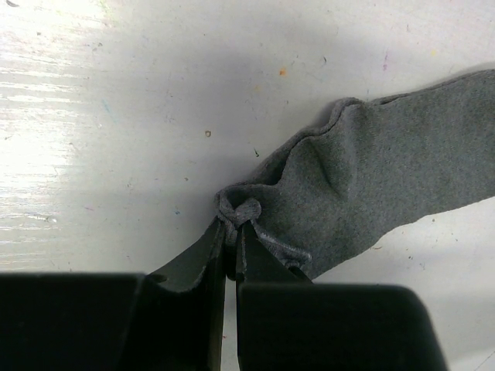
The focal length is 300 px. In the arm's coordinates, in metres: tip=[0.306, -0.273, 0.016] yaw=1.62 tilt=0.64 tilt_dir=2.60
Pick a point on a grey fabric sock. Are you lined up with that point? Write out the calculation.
Grey fabric sock: at (396, 160)
Going straight down, the gripper lands at: (229, 217)
Gap right in the image ≈ 0.102 m
Gap up in the image ≈ 0.022 m
Image right, in the arm's axes = (cos(yaw), sin(yaw)) = (cos(1.62), sin(1.62)) = (-0.049, 0.999)
Image up, in the arm's axes = (-sin(yaw), cos(yaw)) = (-0.999, -0.049)
Move = gap right × image right + gap up × image up = 0.102 × (-0.049, 0.999) + 0.022 × (-0.999, -0.049) = (-0.027, 0.101) m
Goal = tip + move = (0.306, -0.273) + (-0.027, 0.101) = (0.279, -0.172) m
Distance to move = √((-0.027)² + 0.101²) = 0.105 m
Lined up (within 0.02 m)? 0.105 ≥ 0.02, so no
